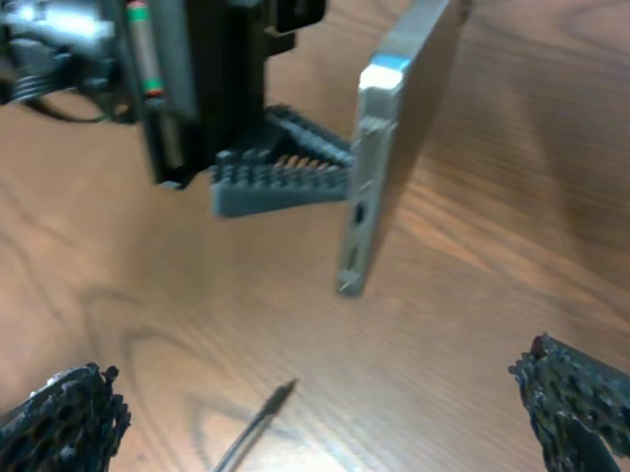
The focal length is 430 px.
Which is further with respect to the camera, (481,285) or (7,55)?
(481,285)

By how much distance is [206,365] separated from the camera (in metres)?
0.374

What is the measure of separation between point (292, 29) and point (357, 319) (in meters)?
0.218

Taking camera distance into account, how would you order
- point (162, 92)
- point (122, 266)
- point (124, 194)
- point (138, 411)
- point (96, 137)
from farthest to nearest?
point (96, 137), point (124, 194), point (122, 266), point (138, 411), point (162, 92)

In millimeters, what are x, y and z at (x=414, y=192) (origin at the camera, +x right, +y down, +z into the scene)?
(85, -38, 370)

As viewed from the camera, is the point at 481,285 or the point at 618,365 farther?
the point at 481,285

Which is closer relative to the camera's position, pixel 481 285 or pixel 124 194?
pixel 481 285

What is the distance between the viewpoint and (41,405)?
73 millimetres

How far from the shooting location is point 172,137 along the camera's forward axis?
0.161 meters

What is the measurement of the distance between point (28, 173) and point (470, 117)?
0.608 m

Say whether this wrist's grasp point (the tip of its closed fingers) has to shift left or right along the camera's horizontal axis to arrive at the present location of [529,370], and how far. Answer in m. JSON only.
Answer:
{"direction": "right", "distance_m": 0.051}

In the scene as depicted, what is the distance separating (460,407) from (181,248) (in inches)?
11.75

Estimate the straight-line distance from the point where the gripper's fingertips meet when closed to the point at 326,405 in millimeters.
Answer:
247

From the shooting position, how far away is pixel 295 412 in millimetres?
329

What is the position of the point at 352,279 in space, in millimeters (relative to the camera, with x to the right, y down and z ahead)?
(11, 13, 129)

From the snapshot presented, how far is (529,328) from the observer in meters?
0.295

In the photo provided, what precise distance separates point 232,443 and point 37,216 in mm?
428

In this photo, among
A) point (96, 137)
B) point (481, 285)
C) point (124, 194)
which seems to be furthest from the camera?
point (96, 137)

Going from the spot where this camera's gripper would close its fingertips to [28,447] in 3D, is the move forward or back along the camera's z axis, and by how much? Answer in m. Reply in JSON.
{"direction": "back", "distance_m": 0.027}

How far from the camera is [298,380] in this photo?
33.9 centimetres

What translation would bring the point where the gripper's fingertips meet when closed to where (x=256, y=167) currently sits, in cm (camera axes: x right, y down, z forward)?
(-2.1, -6.3, 8.2)

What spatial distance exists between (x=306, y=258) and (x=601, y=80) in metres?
0.283

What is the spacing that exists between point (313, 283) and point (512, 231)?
163 millimetres

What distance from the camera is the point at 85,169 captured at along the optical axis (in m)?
0.563

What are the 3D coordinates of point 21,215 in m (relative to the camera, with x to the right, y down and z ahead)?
(-0.410, -0.028, 0.577)

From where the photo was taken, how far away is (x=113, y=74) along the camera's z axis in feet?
0.478

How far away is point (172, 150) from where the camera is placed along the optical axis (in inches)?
6.48
